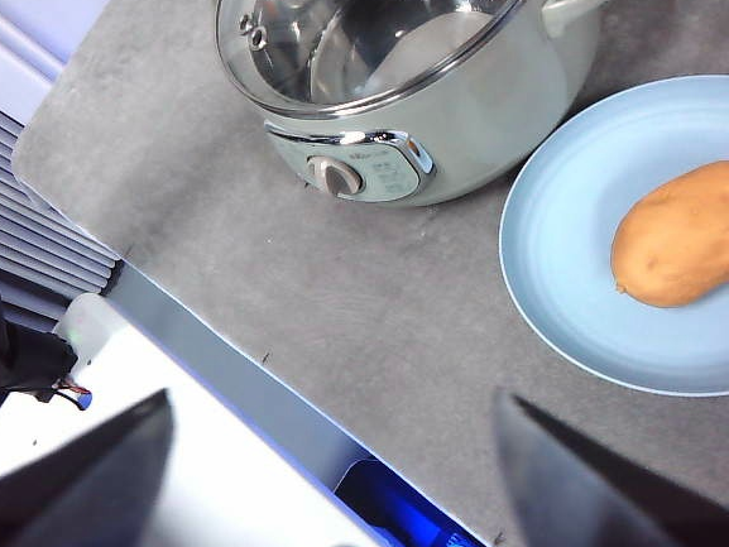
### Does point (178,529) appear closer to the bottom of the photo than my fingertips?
Yes.

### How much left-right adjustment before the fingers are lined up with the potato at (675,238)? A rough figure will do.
Probably 0.18 meters to the right.

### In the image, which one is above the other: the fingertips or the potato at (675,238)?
In the image, the potato at (675,238) is above the fingertips.

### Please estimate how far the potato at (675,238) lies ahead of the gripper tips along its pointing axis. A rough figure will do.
0.17 meters more.

